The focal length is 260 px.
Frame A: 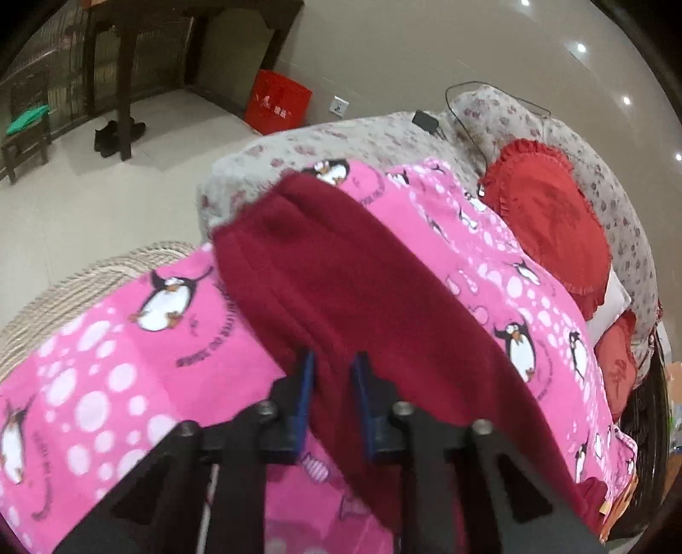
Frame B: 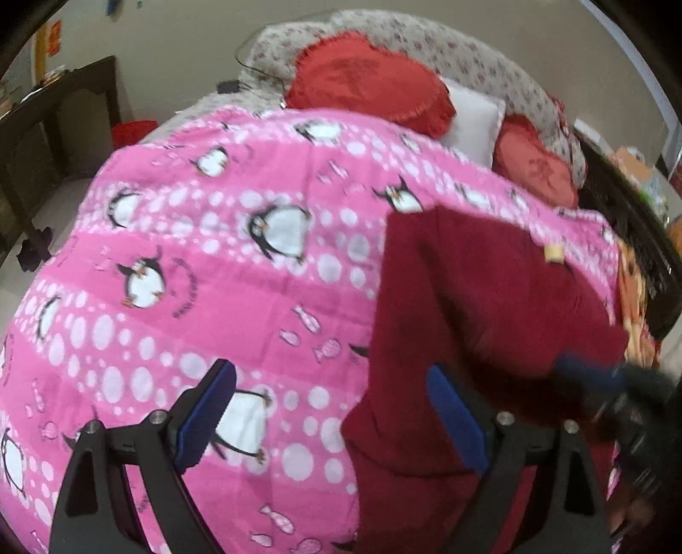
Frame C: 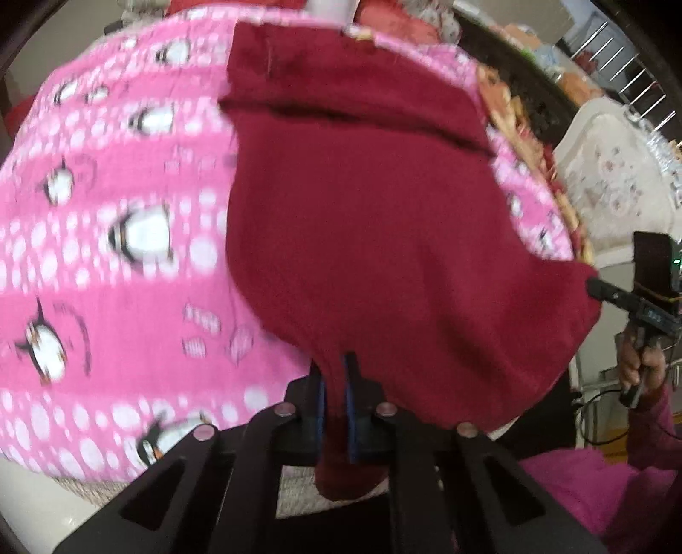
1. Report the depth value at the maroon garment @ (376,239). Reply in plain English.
The camera is 17.3 cm from the maroon garment @ (376,239).
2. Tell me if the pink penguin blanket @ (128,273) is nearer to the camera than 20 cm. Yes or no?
Yes.
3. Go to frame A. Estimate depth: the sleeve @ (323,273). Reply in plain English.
I'd say 14.0 cm.
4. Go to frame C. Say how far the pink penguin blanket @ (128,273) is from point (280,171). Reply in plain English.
Looks like 13.1 cm.
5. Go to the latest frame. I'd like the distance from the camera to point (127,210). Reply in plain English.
Roughly 14.4 cm.
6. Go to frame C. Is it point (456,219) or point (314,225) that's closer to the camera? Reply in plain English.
Point (314,225) is nearer.
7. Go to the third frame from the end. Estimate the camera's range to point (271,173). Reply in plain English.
I'd estimate 24.4 cm.
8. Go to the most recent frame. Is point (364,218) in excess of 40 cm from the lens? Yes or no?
No.
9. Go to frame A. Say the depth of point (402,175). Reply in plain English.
Its depth is about 27.3 cm.
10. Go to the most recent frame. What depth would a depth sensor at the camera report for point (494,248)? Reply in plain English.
Approximately 21.5 cm.
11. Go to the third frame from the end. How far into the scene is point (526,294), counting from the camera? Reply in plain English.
I'd estimate 19.2 cm.
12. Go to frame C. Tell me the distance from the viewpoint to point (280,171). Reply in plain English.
I'd estimate 17.7 cm.
